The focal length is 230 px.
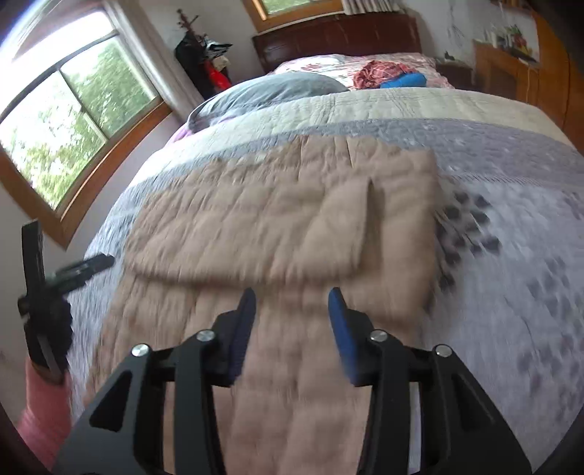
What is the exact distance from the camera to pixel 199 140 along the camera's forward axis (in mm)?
612

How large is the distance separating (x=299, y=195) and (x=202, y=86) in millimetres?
2204

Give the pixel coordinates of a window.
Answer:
(69, 121)

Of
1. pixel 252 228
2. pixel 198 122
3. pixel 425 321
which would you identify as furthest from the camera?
pixel 198 122

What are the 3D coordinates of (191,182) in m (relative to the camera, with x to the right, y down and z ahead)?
(-0.200, -0.113, 0.401)

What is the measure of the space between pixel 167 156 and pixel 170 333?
0.666 metres

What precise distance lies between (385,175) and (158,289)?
343mm

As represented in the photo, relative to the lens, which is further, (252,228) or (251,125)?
(251,125)

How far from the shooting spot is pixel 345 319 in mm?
91

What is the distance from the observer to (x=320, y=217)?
0.236 m

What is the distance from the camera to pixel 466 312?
0.151 m

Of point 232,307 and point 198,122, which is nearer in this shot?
point 232,307

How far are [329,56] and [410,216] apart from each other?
2.269 meters

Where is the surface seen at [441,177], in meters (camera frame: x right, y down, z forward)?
(0.195, -0.081, 0.236)

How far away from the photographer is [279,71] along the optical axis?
5.693 feet

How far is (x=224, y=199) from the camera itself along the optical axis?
0.316 m

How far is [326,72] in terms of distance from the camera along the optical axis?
4.827 ft

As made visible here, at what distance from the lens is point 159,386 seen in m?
0.060

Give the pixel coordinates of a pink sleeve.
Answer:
(40, 413)
